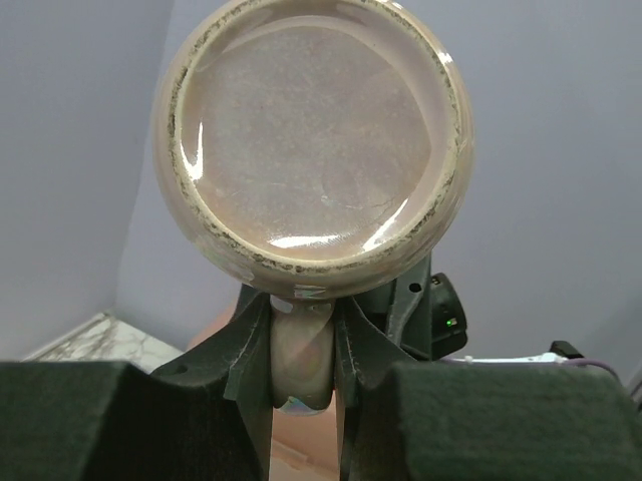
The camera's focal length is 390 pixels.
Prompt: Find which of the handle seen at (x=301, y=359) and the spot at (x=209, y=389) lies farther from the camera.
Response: The handle seen at (x=301, y=359)

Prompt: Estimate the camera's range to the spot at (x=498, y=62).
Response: 0.610 metres

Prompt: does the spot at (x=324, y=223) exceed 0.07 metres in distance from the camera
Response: Yes

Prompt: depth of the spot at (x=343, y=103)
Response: 0.096 metres

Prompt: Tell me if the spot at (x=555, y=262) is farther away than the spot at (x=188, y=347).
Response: No

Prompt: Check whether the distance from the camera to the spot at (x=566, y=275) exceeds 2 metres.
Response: No

